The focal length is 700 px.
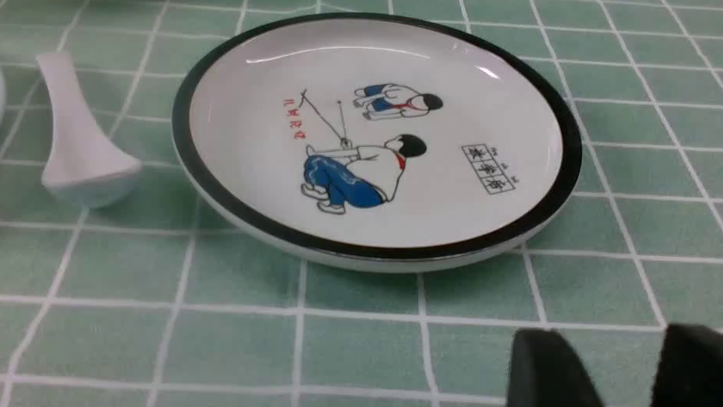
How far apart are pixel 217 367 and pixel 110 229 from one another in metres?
0.09

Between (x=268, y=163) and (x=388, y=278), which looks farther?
(x=268, y=163)

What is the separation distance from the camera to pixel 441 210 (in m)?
0.32

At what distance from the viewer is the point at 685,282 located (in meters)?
0.31

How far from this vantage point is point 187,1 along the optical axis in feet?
1.46

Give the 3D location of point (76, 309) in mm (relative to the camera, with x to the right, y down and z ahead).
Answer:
(-110, 41, 271)

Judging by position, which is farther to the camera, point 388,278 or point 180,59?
point 180,59

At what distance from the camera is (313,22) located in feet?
1.29

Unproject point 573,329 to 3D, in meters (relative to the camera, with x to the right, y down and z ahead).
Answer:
(0.085, 0.050, 0.283)

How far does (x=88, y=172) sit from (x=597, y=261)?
0.22m

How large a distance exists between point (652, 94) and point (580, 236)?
136mm

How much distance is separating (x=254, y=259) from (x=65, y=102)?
0.13 meters

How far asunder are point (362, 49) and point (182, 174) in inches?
5.34

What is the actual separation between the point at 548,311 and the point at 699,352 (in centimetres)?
18.9

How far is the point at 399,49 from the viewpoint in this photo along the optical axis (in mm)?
404

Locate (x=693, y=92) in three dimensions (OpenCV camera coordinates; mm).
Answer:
(194, -65, 413)

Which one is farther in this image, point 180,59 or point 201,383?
point 180,59

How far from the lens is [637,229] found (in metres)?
0.33

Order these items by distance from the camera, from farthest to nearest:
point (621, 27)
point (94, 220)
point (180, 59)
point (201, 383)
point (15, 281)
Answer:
1. point (621, 27)
2. point (180, 59)
3. point (94, 220)
4. point (15, 281)
5. point (201, 383)

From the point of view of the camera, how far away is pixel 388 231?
0.31 m

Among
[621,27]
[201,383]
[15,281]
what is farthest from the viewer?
[621,27]

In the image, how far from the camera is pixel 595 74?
1.374 feet

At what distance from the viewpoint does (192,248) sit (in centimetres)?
29.7
